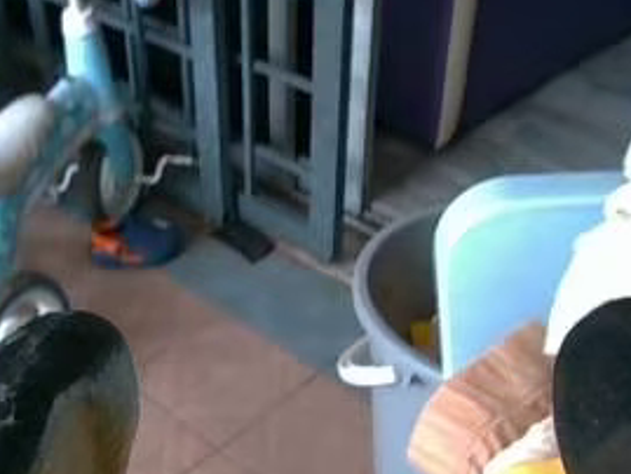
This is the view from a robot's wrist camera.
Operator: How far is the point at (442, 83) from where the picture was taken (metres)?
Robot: 1.32 metres
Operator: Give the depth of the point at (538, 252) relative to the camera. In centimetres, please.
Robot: 37 centimetres
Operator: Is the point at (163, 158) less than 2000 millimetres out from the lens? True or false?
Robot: True
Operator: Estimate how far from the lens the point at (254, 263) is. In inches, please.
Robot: 48 inches
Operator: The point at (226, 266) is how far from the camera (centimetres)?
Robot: 120 centimetres
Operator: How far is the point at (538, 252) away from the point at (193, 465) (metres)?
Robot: 0.68 metres
